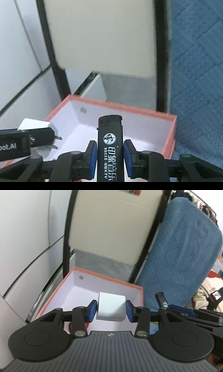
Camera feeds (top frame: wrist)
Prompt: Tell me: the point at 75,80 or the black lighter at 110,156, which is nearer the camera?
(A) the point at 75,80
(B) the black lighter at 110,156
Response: (B)

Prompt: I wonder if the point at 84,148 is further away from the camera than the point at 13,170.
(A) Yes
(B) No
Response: (A)

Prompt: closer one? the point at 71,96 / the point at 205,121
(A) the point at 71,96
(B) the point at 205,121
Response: (B)

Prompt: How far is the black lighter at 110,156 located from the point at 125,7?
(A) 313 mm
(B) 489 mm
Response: (A)

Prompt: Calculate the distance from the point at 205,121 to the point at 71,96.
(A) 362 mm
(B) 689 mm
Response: (A)

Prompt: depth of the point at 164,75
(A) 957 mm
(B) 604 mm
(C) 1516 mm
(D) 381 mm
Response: (D)

